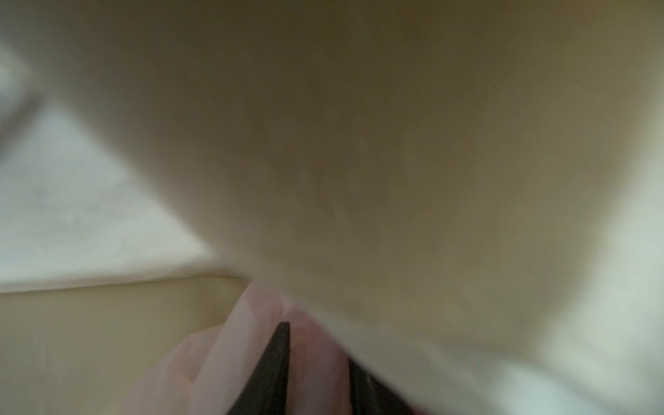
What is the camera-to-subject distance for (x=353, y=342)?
0.08m

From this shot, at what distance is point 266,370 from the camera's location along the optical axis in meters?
0.07

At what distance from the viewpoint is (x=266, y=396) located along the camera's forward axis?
0.06 meters

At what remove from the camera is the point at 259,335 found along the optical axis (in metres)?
0.10

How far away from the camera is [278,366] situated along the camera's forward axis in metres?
0.07

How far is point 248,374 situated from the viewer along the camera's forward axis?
0.09 meters

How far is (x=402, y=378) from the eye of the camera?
7.6 centimetres

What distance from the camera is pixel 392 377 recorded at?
0.225 feet

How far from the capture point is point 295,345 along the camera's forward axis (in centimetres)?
8.4
